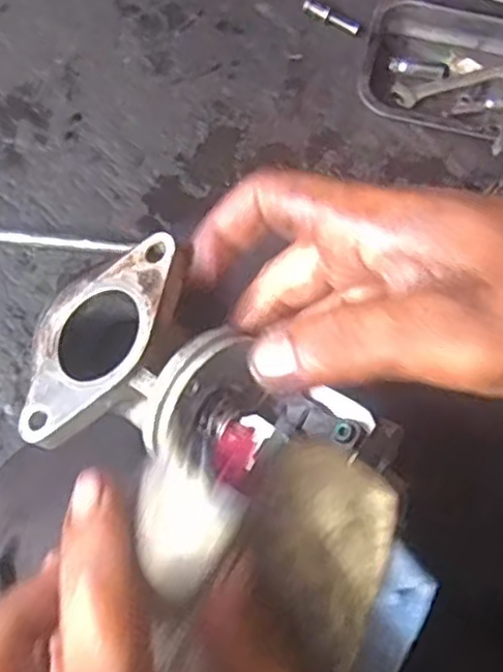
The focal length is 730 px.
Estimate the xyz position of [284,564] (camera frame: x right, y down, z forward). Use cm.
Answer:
(1.0, 6.9, 22.9)

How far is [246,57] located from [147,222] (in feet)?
0.861

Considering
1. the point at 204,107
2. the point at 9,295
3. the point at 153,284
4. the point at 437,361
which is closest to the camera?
the point at 437,361

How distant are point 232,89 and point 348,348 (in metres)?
0.727

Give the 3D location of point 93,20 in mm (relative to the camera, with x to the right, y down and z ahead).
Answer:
(-204, -408, 914)

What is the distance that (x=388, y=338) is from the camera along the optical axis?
219 mm

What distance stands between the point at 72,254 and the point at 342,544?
0.630 m

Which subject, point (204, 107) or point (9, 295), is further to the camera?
point (204, 107)

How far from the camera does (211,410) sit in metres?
0.277

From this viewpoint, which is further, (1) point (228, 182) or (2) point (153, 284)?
(1) point (228, 182)

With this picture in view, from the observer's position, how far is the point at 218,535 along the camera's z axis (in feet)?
0.589

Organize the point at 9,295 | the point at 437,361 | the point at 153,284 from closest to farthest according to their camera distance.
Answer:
the point at 437,361 → the point at 153,284 → the point at 9,295

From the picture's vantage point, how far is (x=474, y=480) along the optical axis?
1.146 feet

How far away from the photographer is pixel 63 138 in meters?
0.857

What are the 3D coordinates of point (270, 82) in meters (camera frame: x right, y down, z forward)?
(0.023, -0.315, 0.890)

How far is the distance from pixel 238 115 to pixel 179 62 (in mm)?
114

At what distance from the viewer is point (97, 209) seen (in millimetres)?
826

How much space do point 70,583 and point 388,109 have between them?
2.498 feet

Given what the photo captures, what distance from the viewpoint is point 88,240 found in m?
0.798

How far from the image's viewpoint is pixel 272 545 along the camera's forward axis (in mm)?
228

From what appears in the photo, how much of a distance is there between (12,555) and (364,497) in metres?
0.151

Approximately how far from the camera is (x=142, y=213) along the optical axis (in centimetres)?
82.3

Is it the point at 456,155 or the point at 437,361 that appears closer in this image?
the point at 437,361
